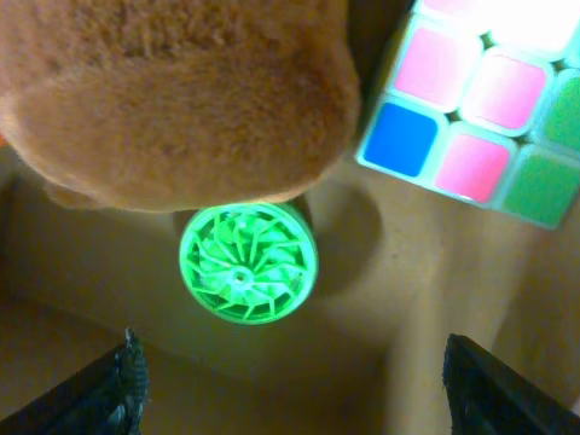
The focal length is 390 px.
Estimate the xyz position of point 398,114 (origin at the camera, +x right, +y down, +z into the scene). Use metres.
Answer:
(0.028, -0.027, 0.102)

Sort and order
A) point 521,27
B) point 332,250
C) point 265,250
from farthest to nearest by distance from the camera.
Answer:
1. point 332,250
2. point 265,250
3. point 521,27

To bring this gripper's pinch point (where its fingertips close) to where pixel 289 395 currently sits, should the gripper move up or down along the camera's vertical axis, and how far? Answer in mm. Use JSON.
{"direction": "down", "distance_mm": 52}

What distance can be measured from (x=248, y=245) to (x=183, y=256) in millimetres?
25

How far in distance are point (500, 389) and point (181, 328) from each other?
14.6 centimetres

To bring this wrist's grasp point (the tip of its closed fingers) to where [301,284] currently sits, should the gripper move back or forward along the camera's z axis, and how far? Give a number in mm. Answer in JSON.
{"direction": "forward", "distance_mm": 52}

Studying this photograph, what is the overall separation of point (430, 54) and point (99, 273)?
16.2 centimetres

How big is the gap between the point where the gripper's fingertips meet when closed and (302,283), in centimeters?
5.3

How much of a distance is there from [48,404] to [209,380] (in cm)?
13.0

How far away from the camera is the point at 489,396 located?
0.242 feet

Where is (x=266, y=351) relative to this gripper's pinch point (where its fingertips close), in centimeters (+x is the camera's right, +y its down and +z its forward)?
(-1.0, 2.8, 8.9)

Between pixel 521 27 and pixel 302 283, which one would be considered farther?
pixel 302 283

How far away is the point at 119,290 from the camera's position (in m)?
0.181

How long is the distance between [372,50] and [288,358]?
137 millimetres

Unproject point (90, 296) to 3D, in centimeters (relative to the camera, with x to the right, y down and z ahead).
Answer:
(-9.4, 3.7, 18.2)

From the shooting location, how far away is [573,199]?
0.102 m

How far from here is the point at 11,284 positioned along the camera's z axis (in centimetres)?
18.3

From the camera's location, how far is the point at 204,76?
0.295ft

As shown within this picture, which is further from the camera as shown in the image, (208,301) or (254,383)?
(254,383)

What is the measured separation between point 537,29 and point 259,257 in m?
0.107

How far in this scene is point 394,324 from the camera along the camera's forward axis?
6.98 inches

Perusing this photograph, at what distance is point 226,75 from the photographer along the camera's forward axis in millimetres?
91

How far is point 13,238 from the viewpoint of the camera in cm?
17.7

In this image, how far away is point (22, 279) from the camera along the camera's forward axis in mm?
182

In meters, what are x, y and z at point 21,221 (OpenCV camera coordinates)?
(-0.122, 0.002, 0.175)

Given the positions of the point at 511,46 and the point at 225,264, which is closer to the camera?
the point at 511,46

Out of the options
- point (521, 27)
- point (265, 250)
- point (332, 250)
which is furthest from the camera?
point (332, 250)
